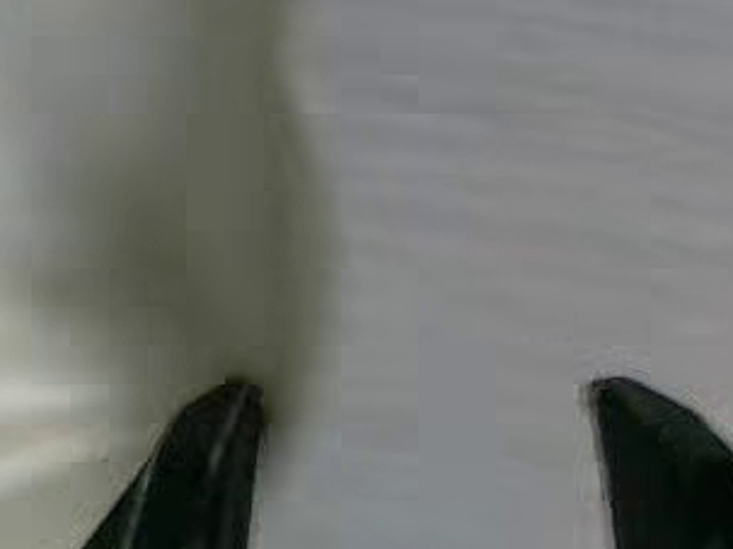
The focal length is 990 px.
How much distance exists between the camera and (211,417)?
0.317ft

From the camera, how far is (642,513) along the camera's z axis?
0.319 ft

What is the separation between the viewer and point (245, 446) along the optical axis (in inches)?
4.06

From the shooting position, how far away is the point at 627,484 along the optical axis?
0.332ft
